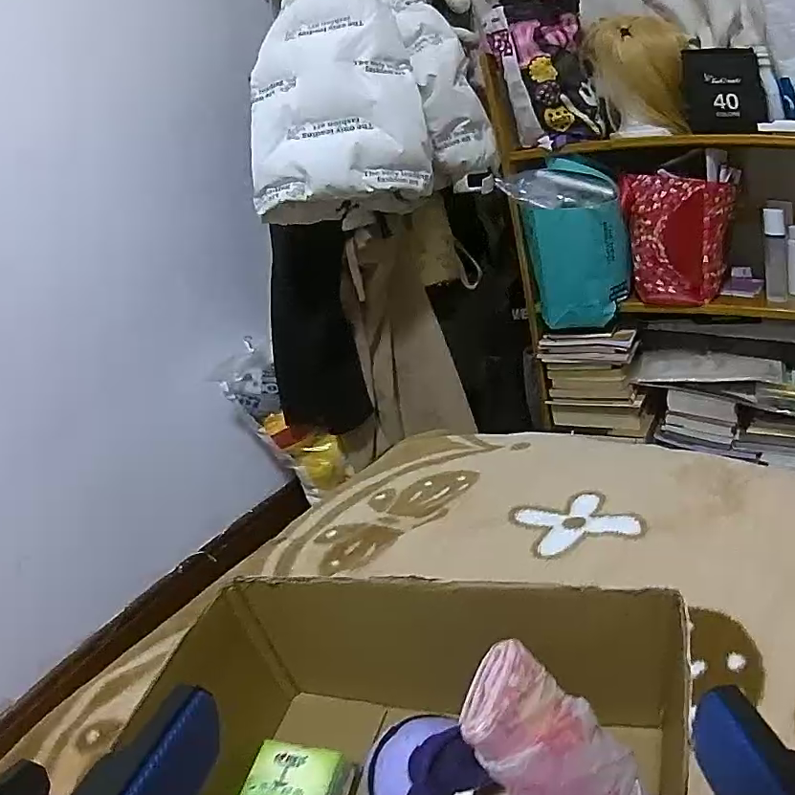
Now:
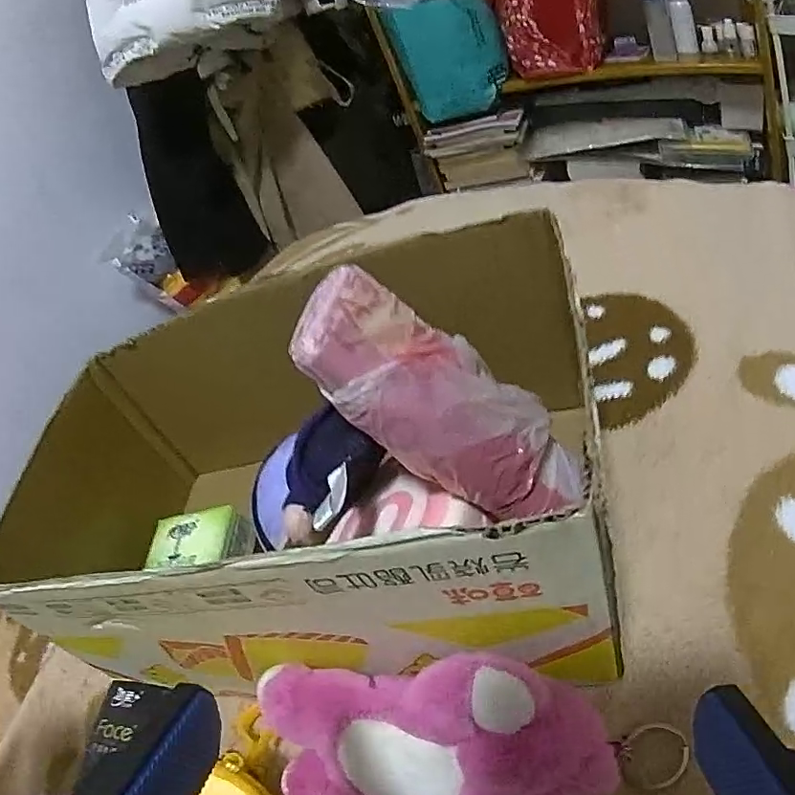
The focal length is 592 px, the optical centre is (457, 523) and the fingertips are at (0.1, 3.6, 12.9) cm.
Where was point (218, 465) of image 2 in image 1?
[322, 691]
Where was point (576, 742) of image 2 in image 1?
out of view
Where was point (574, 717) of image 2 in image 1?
out of view
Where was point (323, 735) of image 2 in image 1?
out of view
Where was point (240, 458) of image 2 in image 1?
[346, 693]
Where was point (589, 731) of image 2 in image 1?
out of view
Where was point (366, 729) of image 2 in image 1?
out of view
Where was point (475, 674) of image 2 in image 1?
out of view
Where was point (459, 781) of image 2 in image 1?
out of view
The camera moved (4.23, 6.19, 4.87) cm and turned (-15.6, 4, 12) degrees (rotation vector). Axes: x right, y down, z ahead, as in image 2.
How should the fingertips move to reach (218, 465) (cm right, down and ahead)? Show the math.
In image 1: (322, 691)
Lens distortion: too large to triangulate
Depth ≈ 33.3 cm
Right of the camera ≈ -14.3 cm
Down from the camera ≈ -3.5 cm
From the fingertips = (right, down, depth) - fingertips = (-14.3, -3.5, 33.3) - (0.1, 3.6, 12.9) = (-14.4, -7.1, 20.4) cm
Between the fingers? no
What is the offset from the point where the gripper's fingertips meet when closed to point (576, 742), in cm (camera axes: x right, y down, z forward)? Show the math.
In image 1: out of view, so can't triangulate
Depth ≈ 15.0 cm
Right of the camera ≈ 3.2 cm
Down from the camera ≈ 5.9 cm
From the fingertips = (right, down, depth) - fingertips = (3.2, 5.9, 15.0) - (0.1, 3.6, 12.9) = (3.1, 2.3, 2.1) cm
Between the fingers? no
